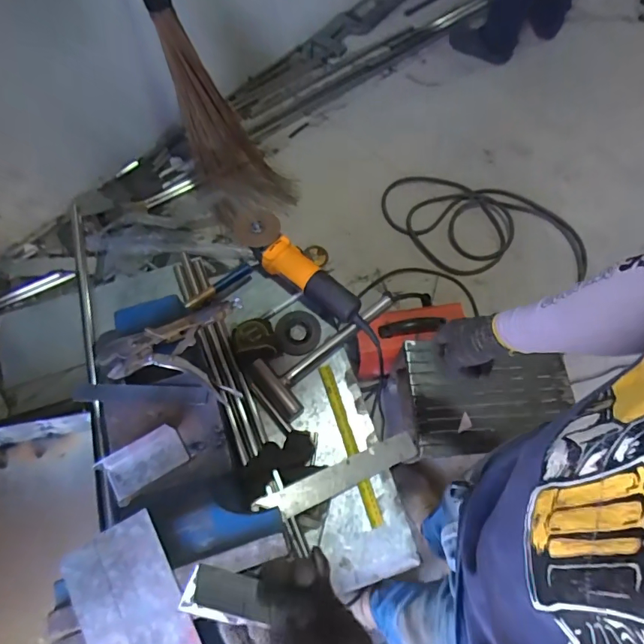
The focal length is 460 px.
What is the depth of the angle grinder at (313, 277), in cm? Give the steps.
Edge pixels: (246, 212), (376, 340)
Physical size ≈ 34.5 cm
Size in pixels = sqrt((376 - 246)^2 + (340 - 212)^2) = 182 px
Depth = focal length * physical size / size in pixels = 460 * 34.5 / 182 = 87.2 cm
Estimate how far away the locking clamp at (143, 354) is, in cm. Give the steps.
Edge pixels: (96, 364), (239, 303)
Physical size ≈ 22.8 cm
Size in pixels = sqrt((239 - 96)^2 + (364 - 303)^2) = 155 px
Depth = focal length * physical size / size in pixels = 460 * 22.8 / 155 = 67.7 cm
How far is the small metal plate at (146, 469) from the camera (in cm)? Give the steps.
Edge pixels: (110, 484), (180, 437)
Physical size ≈ 11.0 cm
Size in pixels = sqrt((180 - 110)^2 + (484 - 437)^2) = 84 px
Depth = focal length * physical size / size in pixels = 460 * 11.0 / 84 = 60.2 cm
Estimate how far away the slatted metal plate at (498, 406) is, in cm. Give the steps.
Edge pixels: (402, 398), (573, 398)
Physical size ≈ 37.2 cm
Size in pixels = 573 - 402 = 171 px
Depth = focal length * physical size / size in pixels = 460 * 37.2 / 171 = 100.1 cm
